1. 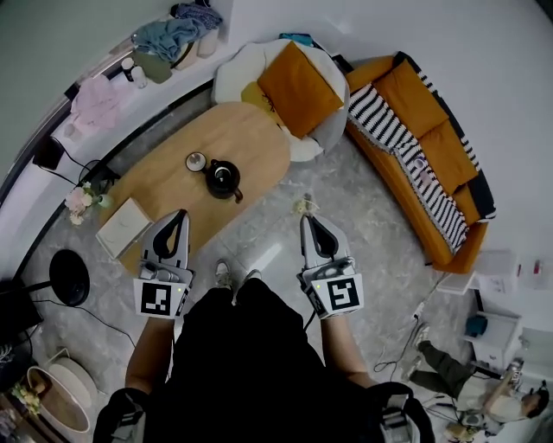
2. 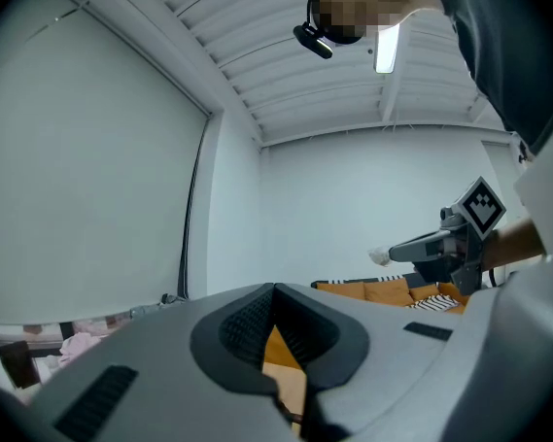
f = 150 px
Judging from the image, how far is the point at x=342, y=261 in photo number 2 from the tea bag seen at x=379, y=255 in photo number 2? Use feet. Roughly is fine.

5 ft.

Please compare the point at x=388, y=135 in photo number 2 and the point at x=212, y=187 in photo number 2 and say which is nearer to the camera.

The point at x=212, y=187 in photo number 2.

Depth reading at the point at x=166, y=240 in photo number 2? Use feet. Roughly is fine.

3 ft.

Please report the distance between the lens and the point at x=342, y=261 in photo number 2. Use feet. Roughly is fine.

5 ft.

